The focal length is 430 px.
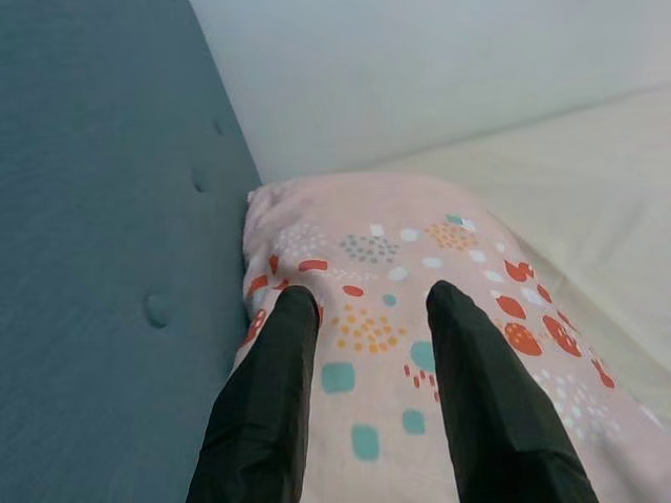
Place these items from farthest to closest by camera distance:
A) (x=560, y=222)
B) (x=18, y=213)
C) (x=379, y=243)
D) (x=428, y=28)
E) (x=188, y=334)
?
(x=428, y=28), (x=560, y=222), (x=379, y=243), (x=188, y=334), (x=18, y=213)

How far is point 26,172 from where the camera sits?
0.196 meters

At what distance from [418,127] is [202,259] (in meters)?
0.709

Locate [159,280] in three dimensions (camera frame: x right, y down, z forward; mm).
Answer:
(-120, 17, 298)

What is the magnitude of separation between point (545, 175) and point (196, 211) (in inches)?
27.79

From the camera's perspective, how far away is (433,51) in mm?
886

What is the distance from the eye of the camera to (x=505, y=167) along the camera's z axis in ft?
2.973

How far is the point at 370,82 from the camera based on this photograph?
902 millimetres

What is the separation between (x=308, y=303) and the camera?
96 mm

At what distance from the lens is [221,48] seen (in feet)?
2.688

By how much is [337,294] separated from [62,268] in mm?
222

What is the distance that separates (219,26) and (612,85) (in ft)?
2.797

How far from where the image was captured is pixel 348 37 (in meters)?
0.849

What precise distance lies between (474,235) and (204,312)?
0.309m

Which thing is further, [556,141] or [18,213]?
[556,141]

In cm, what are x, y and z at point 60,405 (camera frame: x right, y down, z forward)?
(-11.0, 6.0, 17.5)

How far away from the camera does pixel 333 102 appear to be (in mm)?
911

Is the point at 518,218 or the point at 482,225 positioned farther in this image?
the point at 518,218

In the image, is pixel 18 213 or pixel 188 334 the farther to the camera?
pixel 188 334

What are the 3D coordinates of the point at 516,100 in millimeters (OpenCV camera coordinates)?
(403, -345, 957)

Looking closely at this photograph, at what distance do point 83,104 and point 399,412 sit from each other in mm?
281

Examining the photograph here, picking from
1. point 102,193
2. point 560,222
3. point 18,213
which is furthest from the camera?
point 560,222

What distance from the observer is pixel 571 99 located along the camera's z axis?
970 millimetres
